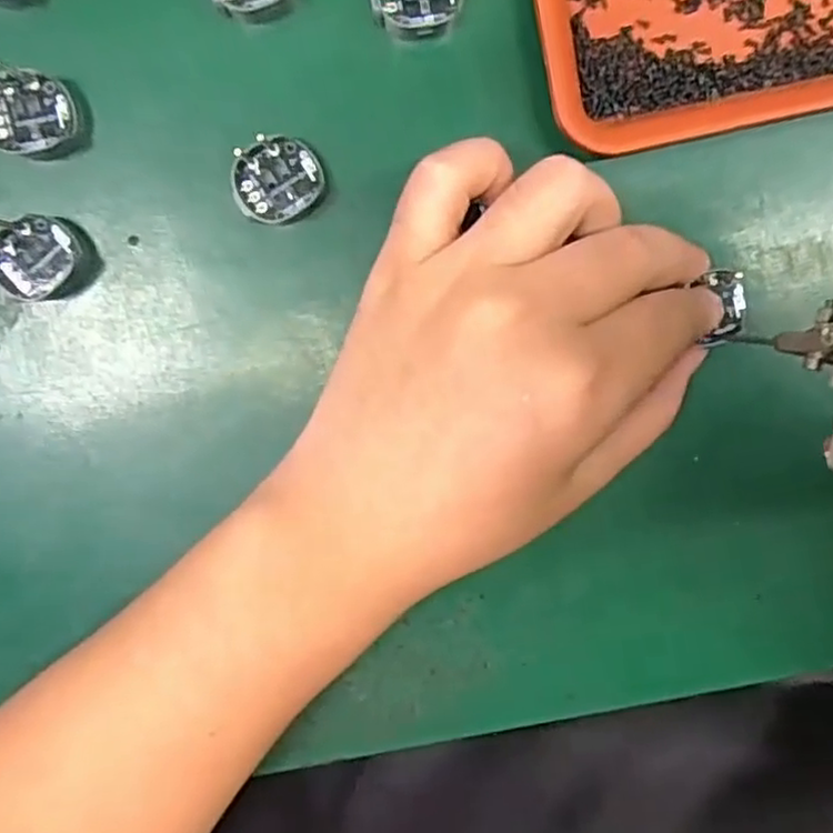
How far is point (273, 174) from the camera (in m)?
0.238
